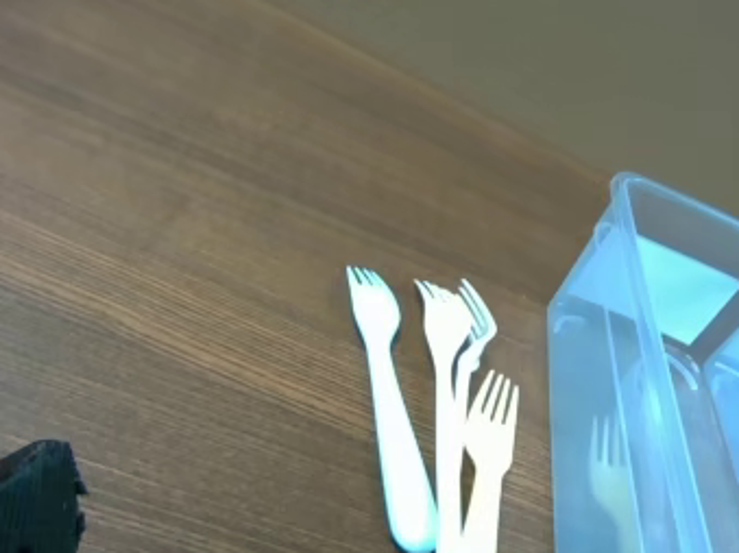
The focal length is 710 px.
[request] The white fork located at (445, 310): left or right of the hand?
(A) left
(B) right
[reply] B
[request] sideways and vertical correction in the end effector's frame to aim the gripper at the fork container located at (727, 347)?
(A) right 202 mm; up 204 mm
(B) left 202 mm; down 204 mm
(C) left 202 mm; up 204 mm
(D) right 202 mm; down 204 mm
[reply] D
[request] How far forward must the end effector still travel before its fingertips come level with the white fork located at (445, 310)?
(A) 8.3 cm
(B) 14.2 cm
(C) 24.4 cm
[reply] C
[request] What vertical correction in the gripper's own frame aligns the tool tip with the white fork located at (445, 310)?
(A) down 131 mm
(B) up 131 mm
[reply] A
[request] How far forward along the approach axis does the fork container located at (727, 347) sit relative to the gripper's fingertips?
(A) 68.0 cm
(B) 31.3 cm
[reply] B
